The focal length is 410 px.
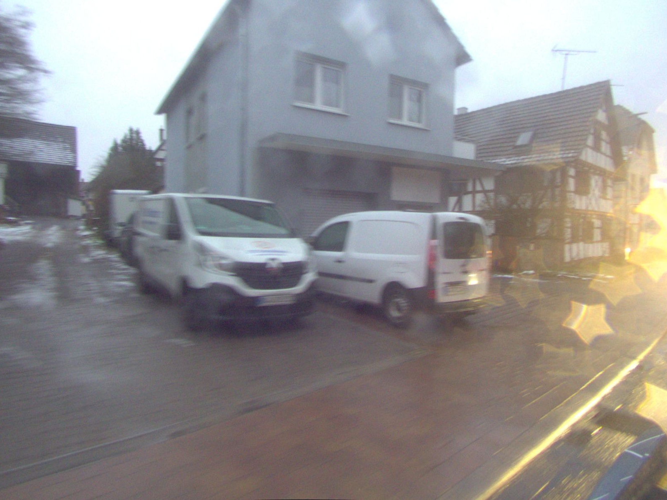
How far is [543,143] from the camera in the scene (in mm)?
20272

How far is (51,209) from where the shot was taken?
4534cm

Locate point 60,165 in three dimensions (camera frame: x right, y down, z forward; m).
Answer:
(-27.76, -8.26, 40.19)

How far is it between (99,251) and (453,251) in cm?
1462

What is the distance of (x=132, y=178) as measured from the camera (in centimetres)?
2327

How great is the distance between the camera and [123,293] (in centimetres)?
784

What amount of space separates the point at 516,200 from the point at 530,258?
2414 millimetres

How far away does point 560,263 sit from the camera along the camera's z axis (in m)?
18.8

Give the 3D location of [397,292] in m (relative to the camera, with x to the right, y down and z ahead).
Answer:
(0.98, 0.64, 6.47)

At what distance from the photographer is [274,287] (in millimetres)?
5436

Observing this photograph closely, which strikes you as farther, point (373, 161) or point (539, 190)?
point (539, 190)

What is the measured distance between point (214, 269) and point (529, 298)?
7.77 meters

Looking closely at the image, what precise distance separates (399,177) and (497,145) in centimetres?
1303

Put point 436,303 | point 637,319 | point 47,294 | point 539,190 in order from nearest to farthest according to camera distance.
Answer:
point 436,303 → point 47,294 → point 637,319 → point 539,190

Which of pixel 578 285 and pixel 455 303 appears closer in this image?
pixel 455 303

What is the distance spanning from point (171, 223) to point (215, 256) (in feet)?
4.65

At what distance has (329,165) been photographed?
1046 centimetres

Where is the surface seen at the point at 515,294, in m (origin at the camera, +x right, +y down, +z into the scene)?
(4.26, 1.01, 10.06)

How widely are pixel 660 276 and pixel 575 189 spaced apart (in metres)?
4.72

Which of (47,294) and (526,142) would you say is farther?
(526,142)

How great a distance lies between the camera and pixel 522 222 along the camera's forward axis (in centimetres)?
1810

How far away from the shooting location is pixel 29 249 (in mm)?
15646

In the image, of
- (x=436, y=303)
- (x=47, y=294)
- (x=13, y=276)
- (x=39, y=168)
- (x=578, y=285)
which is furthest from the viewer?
(x=39, y=168)
